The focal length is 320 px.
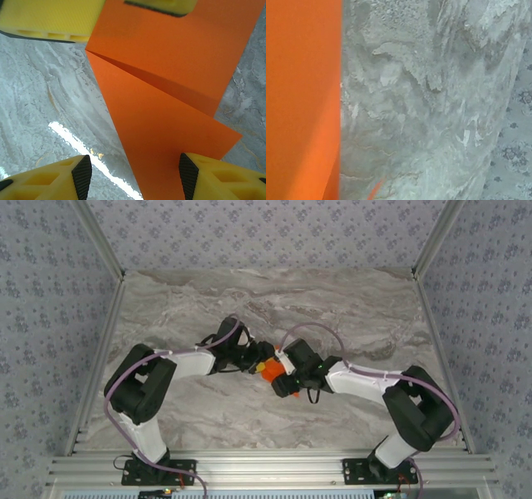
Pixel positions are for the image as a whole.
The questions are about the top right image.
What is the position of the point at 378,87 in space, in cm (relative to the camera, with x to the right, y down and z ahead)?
(-1.3, -0.7, 18.9)

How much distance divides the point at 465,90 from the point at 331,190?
0.214m

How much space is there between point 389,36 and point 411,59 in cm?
3.6

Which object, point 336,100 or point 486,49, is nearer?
point 336,100

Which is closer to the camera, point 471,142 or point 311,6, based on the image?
point 311,6

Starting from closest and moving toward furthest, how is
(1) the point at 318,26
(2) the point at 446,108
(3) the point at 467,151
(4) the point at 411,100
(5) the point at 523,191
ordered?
(1) the point at 318,26 → (4) the point at 411,100 → (2) the point at 446,108 → (3) the point at 467,151 → (5) the point at 523,191

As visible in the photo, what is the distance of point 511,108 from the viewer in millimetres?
660

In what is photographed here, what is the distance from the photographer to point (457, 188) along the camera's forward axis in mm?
448

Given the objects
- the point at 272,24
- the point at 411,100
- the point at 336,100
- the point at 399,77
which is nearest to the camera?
the point at 272,24

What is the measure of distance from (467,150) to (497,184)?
29.3cm

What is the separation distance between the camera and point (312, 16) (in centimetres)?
11.8

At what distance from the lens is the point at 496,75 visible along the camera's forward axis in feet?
1.491

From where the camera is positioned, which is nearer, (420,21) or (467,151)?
(420,21)

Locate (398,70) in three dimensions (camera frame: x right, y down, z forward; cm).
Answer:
(-0.1, -1.9, 20.6)

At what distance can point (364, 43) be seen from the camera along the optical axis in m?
0.165

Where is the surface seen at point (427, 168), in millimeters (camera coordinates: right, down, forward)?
(26, 65, 312)

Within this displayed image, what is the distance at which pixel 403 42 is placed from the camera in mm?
201

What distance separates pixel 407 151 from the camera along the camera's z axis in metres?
0.256

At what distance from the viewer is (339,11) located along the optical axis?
13.9 centimetres

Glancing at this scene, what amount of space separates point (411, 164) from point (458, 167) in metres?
0.163

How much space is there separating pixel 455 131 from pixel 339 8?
0.826 feet

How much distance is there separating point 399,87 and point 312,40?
0.329 ft

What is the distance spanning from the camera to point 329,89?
0.142 meters
